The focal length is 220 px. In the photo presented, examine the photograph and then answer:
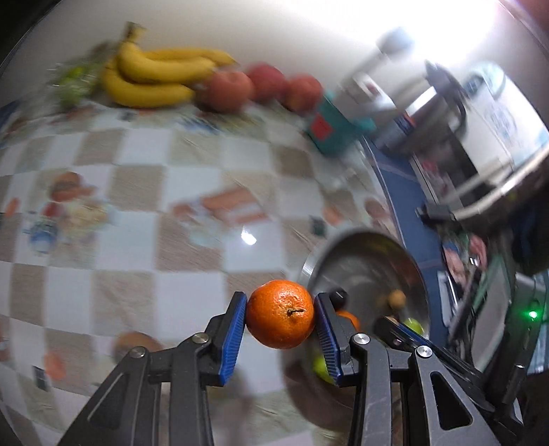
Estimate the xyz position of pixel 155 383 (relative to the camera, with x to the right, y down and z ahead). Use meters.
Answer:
(-0.046, 0.060, 0.056)

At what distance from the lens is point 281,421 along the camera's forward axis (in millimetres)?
146

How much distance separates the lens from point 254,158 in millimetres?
275

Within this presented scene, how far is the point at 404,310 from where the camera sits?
0.864 ft

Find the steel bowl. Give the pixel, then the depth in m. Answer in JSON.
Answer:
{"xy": [309, 271], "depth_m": 0.198}

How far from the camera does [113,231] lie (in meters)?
0.17

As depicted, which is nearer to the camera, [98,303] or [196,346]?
[196,346]

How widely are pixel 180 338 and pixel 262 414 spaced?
10.9 cm

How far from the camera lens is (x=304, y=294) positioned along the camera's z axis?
4.33 inches

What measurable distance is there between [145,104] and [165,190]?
155 millimetres

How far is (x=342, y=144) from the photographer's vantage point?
319mm

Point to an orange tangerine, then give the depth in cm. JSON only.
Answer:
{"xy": [280, 314], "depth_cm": 9.9}

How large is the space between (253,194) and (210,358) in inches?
7.85

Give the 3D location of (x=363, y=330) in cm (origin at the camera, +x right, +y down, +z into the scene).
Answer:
(11.1, 13.1, 22.8)

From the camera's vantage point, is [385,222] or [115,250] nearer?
[115,250]

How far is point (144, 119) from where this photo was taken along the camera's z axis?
0.775ft

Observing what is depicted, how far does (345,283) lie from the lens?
0.25 meters

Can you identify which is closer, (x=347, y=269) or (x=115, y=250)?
(x=115, y=250)

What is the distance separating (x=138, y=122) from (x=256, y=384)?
34.4cm
